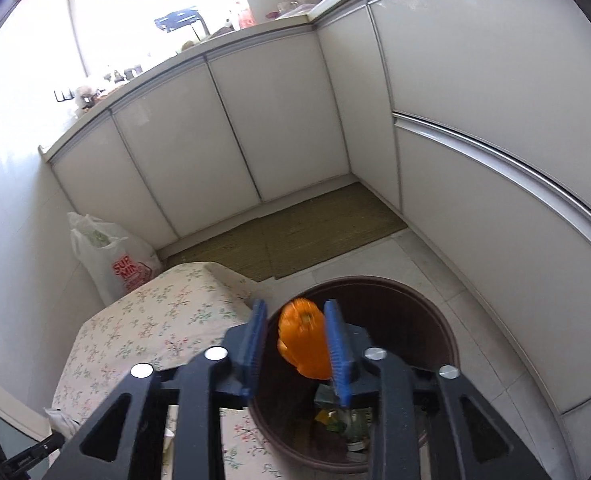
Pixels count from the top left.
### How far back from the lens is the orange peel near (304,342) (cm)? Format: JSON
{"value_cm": 11.4}

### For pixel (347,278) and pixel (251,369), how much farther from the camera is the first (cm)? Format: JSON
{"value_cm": 26.9}

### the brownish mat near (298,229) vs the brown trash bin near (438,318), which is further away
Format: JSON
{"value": "brownish mat"}

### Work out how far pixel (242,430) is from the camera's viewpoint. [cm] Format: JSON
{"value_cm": 23.5}

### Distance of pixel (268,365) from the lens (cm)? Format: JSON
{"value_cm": 31.2}

